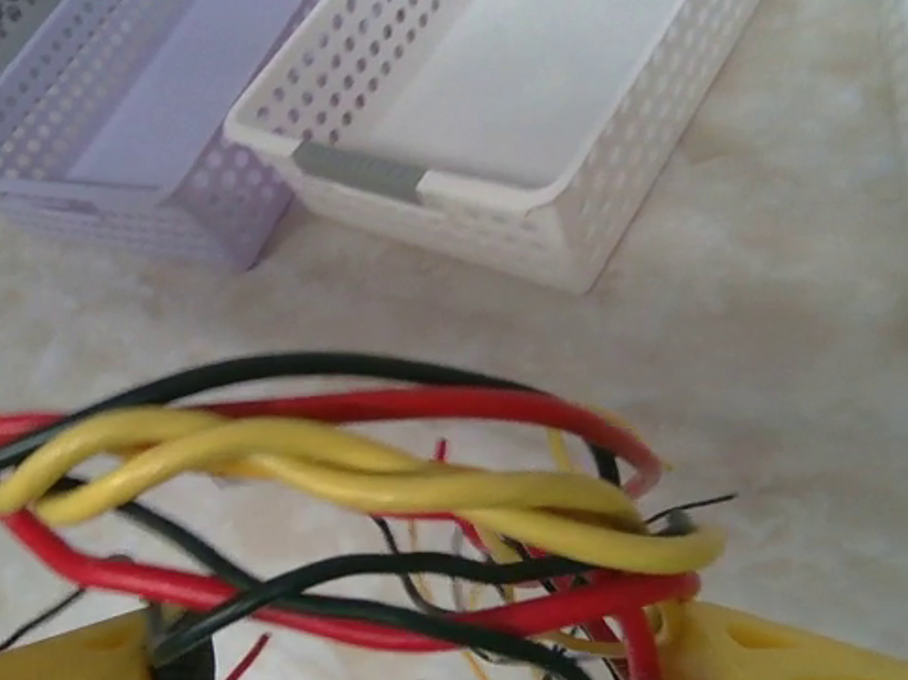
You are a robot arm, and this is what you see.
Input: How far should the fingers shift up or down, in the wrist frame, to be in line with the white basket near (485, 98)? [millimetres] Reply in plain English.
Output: You need 20 mm up.
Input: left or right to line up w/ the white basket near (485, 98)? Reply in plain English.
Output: Right, no doubt.
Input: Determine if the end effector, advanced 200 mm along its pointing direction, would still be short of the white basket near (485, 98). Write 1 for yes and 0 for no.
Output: 1
